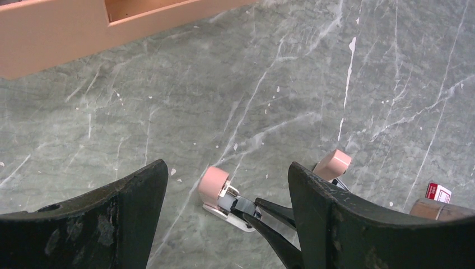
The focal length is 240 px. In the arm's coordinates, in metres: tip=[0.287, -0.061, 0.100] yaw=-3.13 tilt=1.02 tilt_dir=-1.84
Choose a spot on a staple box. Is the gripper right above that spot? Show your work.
Staple box: pixel (438, 192)
Spot straight below the gripper: (191, 159)
Error right in the image: about 0.376 m
Error up in the image: about -0.049 m
Image right, in the arm's axes = (cos(yaw), sin(yaw)) = (cos(-3.13), sin(-3.13)) = (-1.000, -0.012)
Image up, in the arm's axes = (-sin(yaw), cos(yaw)) = (0.012, -1.000)
Move = error right * image right + error up * image up = 0.376 * (-1.000, -0.012) + (-0.049) * (0.012, -1.000) = (-0.377, 0.044) m
New position = tip + move = (0.287, -0.061) + (-0.377, 0.044) = (-0.090, -0.017) m
Distance to move = sqrt((-0.377)^2 + 0.044^2) = 0.380 m
Lined up (within 0.02 m)? 0.380 >= 0.02, so no
